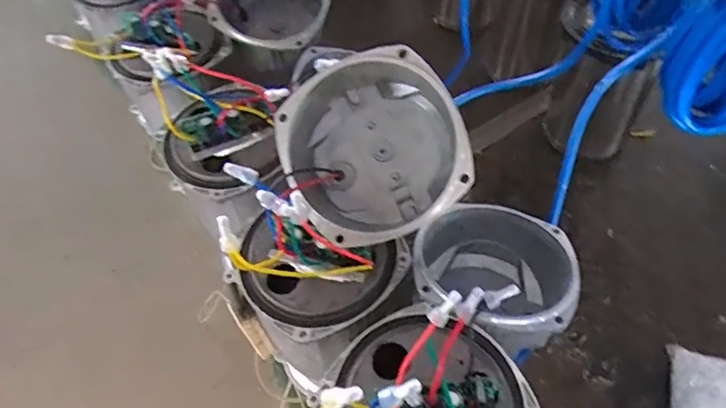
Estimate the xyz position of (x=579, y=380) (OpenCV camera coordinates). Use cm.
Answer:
(24.4, 20.0, 58.4)

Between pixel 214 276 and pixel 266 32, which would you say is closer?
pixel 266 32

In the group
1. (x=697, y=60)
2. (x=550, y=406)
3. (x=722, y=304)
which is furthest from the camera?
(x=722, y=304)

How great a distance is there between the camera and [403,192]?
439 mm

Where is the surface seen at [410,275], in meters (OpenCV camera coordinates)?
(0.038, 0.057, 0.413)

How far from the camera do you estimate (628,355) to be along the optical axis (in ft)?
1.967

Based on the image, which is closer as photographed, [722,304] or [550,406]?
[550,406]

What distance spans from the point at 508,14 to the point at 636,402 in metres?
0.577

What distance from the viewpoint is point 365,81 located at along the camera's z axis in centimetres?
43.8

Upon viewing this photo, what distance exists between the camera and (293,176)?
1.261 feet

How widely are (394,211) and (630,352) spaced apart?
36.9 cm

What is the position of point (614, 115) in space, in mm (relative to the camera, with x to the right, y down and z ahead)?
(339, -120, 697)

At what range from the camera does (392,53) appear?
38.1cm

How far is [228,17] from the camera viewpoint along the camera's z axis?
24.03 inches

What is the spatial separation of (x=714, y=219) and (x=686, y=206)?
0.119ft

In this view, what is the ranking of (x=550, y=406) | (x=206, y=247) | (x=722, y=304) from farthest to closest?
(x=206, y=247), (x=722, y=304), (x=550, y=406)

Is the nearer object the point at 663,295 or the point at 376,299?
the point at 376,299

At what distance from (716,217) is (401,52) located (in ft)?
1.867

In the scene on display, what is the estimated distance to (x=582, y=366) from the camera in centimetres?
59.3

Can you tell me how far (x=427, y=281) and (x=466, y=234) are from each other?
10.0 centimetres

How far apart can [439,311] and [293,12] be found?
1.794 feet

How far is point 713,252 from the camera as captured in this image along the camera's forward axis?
0.672 metres

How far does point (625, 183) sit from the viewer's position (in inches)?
28.71
